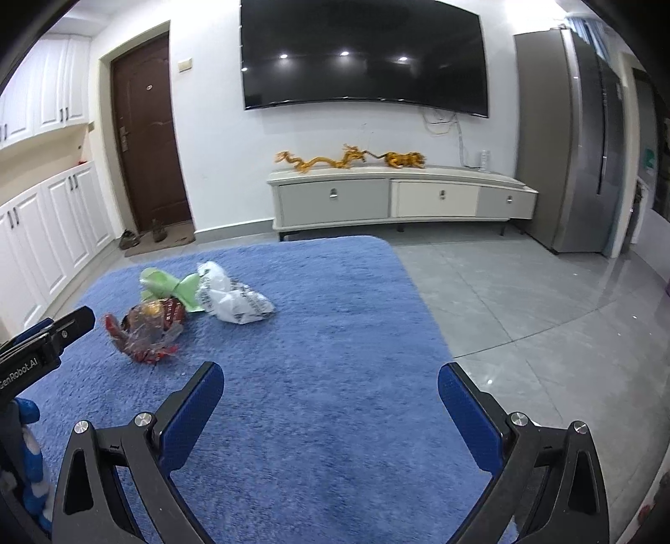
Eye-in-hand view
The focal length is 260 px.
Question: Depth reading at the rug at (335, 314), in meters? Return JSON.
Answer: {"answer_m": 0.262}

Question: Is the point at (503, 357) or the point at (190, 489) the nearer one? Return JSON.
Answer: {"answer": "point at (190, 489)"}

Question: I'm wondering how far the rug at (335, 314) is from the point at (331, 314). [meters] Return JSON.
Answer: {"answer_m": 0.004}

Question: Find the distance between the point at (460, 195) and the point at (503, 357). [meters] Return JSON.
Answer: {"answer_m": 1.038}

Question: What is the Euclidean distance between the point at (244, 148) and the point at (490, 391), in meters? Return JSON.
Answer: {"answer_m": 1.691}

